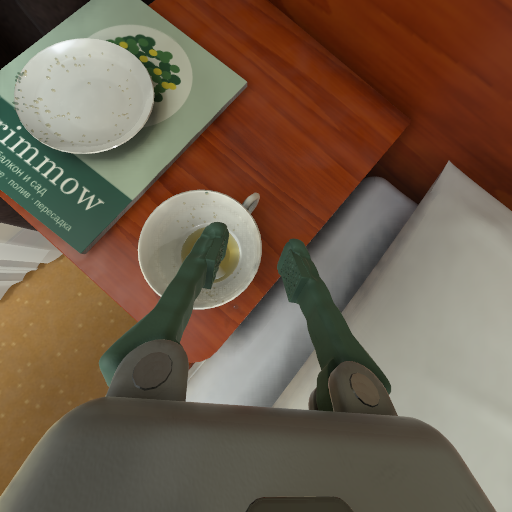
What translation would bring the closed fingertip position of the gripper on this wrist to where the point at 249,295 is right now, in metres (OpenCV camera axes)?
(-0.007, 0.054, 0.092)

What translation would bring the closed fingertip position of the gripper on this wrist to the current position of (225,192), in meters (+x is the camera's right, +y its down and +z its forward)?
(-0.039, -0.079, 0.106)

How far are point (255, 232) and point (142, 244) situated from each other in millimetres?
103

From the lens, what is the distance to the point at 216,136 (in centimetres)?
25.1

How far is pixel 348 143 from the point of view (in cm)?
26.6

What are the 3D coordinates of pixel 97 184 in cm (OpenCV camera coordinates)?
(-19.3, -8.7, 22.3)

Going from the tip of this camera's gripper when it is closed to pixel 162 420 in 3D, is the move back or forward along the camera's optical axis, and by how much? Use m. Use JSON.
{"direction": "back", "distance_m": 0.102}

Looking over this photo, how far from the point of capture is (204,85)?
0.825ft

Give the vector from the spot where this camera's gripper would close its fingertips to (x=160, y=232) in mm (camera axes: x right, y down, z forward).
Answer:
(-97, -19, 53)

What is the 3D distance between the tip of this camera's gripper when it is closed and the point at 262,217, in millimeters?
116

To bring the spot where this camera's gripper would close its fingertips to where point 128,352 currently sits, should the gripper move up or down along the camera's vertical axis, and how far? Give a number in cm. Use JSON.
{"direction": "down", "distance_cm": 3.3}

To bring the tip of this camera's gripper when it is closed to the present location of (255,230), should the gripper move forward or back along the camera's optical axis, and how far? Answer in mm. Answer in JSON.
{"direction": "forward", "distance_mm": 38}

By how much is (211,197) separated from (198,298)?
0.103 metres

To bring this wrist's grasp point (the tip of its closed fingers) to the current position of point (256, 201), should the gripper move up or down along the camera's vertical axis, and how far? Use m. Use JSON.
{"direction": "up", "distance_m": 0.055}

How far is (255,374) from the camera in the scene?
11.16 inches

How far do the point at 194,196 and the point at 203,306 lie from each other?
105 mm

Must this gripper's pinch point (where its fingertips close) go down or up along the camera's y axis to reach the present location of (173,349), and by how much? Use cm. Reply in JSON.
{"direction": "down", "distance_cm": 3.3}

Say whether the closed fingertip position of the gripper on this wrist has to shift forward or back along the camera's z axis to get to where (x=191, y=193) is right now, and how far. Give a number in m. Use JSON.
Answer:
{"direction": "forward", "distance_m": 0.038}

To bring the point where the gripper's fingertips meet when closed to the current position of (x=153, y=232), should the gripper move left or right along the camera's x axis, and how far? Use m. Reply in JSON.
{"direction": "left", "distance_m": 0.098}

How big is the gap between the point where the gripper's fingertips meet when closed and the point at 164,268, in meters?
0.113
